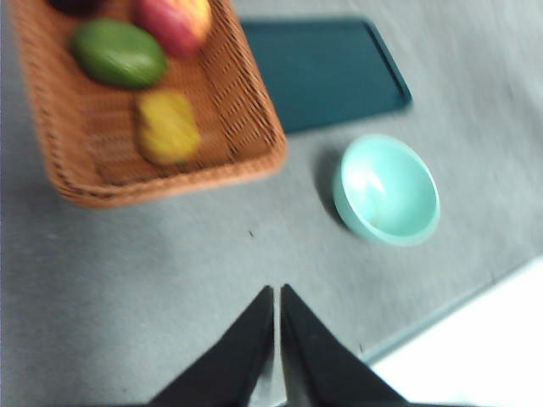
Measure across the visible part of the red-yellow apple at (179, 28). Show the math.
Real span ≈ 6.4 cm
Edges: (144, 28), (209, 28)
Span in the image = 209 - 144 = 65 px
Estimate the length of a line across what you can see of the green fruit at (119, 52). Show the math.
Real span ≈ 5.6 cm
Edges: (111, 84), (127, 23)
Span in the image = √((127 - 111)² + (84 - 23)²) = 63 px
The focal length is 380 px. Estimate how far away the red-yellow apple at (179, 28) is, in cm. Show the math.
Depth = focal length · real span / span in the image = 380 · 6.4 / 65 = 37.4 cm
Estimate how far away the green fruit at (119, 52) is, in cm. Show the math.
Depth = focal length · real span / span in the image = 380 · 5.6 / 63 = 33.8 cm
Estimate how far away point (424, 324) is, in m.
0.424
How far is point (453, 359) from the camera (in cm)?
42.0
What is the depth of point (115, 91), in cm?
37.2
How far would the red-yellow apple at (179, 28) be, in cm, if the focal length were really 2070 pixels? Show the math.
Depth = focal length · real span / span in the image = 2070 · 6.4 / 65 = 203.8 cm
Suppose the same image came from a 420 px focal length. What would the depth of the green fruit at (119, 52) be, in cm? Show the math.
Depth = focal length · real span / span in the image = 420 · 5.6 / 63 = 37.3 cm
